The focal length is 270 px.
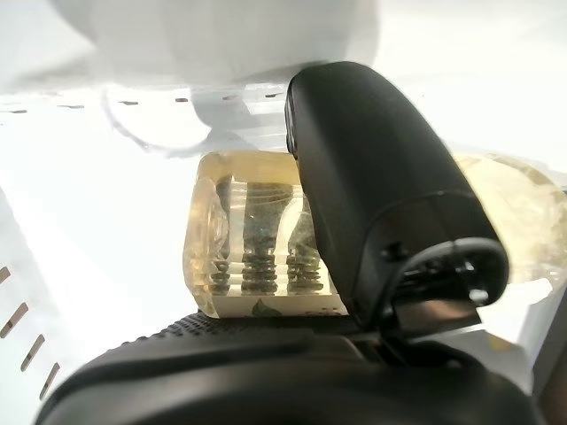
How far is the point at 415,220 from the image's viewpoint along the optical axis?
46mm

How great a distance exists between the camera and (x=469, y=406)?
4.1 cm

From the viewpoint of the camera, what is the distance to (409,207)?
4.7 cm

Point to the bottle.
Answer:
(257,240)
